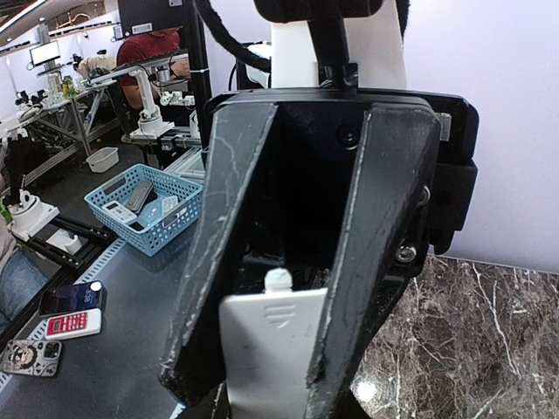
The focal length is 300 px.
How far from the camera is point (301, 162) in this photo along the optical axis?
0.086 m

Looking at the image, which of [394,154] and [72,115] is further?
[72,115]

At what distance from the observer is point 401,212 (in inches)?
2.16

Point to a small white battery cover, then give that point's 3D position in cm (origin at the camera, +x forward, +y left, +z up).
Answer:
(271, 349), at (5.3, 0.0, -2.6)

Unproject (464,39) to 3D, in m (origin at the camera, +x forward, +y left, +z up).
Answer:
(0.386, -0.335, 0.296)

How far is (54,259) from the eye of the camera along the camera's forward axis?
2.037 feet

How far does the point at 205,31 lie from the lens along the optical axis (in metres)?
0.548

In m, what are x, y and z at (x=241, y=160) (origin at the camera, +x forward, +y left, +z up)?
(0.069, 0.007, 0.012)

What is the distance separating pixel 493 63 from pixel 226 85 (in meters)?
0.553

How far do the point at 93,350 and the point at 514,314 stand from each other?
0.819 metres

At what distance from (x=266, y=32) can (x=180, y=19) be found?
10.61 inches

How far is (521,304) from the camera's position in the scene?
1.492ft

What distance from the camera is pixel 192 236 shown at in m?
0.697

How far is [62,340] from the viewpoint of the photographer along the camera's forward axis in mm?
447

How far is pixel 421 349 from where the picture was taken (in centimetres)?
42.6

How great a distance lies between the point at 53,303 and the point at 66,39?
3.375m

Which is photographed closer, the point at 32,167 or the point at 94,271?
the point at 94,271

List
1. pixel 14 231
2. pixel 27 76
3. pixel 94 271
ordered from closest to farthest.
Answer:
pixel 94 271, pixel 14 231, pixel 27 76
